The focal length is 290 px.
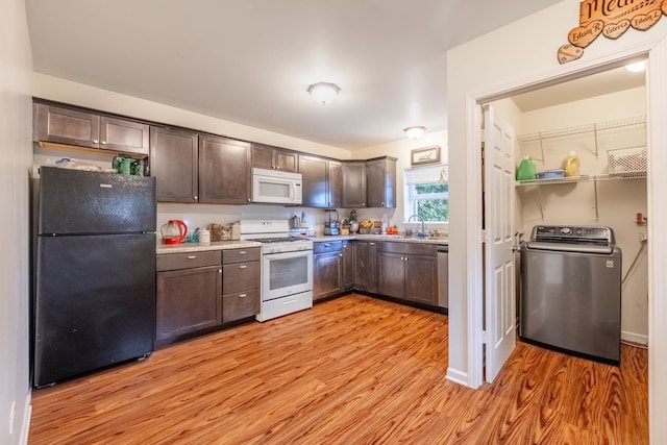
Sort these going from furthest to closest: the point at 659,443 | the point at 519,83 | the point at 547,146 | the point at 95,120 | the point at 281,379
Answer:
the point at 547,146
the point at 95,120
the point at 281,379
the point at 519,83
the point at 659,443

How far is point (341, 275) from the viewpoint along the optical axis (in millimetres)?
4305

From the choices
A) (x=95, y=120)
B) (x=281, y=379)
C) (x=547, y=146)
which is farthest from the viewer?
(x=547, y=146)

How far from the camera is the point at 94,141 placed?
256 cm

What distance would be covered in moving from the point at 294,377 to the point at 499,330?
160 centimetres

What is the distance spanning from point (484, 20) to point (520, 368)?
8.15 feet

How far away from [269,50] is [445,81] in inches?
63.1

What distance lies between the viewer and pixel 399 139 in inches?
185

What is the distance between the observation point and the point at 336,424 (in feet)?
5.50

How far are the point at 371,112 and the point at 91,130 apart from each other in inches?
108

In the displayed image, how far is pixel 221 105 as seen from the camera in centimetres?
322

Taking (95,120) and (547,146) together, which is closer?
(95,120)

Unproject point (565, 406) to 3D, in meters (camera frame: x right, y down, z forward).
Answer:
(1.43, 1.14, 1.81)

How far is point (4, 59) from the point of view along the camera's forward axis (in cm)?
112

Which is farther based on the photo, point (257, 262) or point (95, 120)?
point (257, 262)

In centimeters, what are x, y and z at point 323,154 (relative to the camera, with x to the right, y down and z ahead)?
(-17, -116, 502)

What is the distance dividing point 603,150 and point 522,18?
1.90 m

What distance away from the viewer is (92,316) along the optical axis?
2.17m

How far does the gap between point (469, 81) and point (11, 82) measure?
2.50 m

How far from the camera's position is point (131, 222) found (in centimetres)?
235

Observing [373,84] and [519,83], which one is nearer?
[519,83]

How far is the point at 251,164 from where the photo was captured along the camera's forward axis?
3.60 metres

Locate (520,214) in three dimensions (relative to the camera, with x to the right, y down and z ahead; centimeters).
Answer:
(206, -9, 323)
